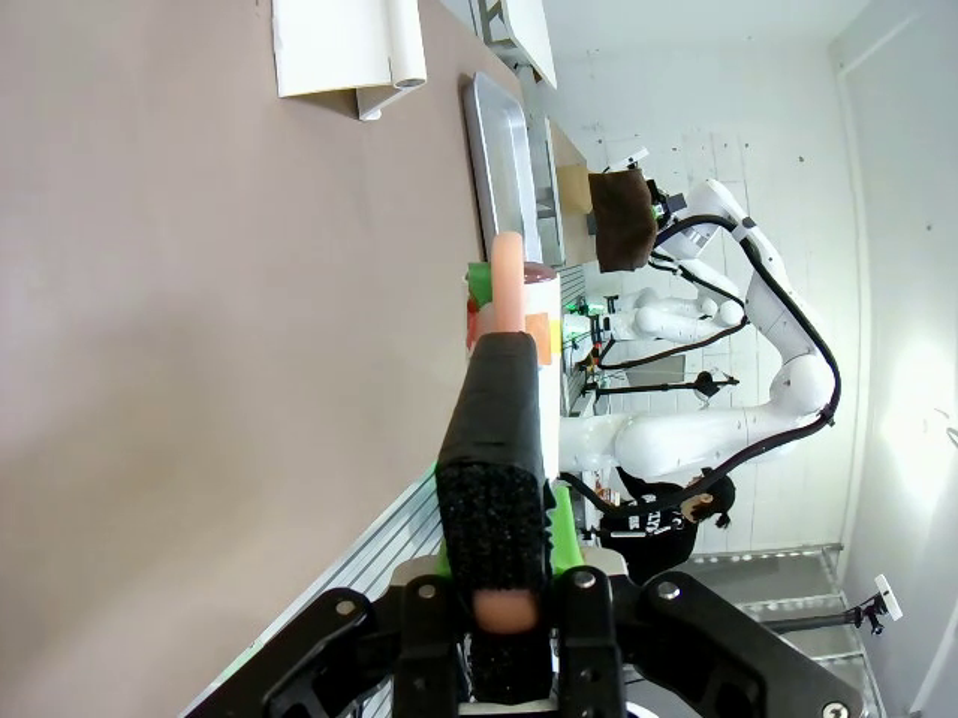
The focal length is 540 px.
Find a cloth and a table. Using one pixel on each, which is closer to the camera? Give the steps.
Cloth: pixel (624, 216), depth: about 76.8 cm
Table: pixel (210, 346), depth: about 28.6 cm
Depths: 28.6 < 76.8
Closer: table
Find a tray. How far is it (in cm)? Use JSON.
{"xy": [500, 150], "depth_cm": 89.4}
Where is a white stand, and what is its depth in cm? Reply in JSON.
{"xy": [349, 51], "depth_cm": 34.2}
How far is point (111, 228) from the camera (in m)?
0.216
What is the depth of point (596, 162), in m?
3.935
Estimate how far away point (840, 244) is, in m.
3.502
